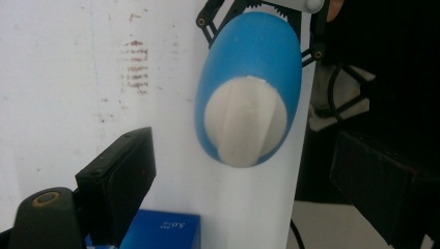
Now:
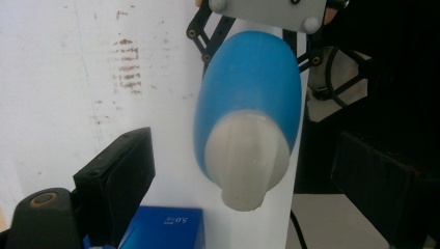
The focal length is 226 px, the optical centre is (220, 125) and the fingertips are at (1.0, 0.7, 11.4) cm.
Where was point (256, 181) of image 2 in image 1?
[253, 136]
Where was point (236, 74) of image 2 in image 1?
[239, 45]
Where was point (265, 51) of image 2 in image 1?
[269, 27]
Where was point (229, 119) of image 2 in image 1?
[230, 81]
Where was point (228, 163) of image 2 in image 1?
[227, 118]
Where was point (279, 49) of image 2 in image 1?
[283, 27]
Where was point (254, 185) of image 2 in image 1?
[250, 140]
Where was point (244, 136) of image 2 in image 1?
[243, 94]
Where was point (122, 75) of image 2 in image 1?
[130, 75]
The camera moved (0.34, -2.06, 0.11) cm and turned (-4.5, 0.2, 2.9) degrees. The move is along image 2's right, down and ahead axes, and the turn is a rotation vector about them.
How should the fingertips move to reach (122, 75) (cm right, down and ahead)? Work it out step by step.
Same point in image 1: (130, 75)
Lens distortion: small
Without the rotation = (130, 75) rotated by (4.5, -0.2, -2.9) degrees = (124, 61)
Disparity in y = 61 - 75 = -14 px
Pixels from centre = 61 - 125 = -64 px
Depth = (focal length * move down - pixels from centre * move ahead) / disparity = (226 * (-2.06) - (-64) * 0.11) / (-14) = (-465.56 - (-7.04)) / (-14) = -458.52 / (-14) = 32.8 cm
Right of the camera = (x - centre x) * depth / focal length = (122 - 220) * 32.8 / 226 = -14.2 cm
Down from the camera = (y - centre y) * depth / focal length = (75 - 125) * 32.8 / 226 = -7.3 cm
From the fingertips = (right, down, depth) - fingertips = (-14.2, -7.3, 32.8) - (1.0, 0.7, 11.4) = (-15.2, -8.0, 21.4) cm
Between the fingers? no
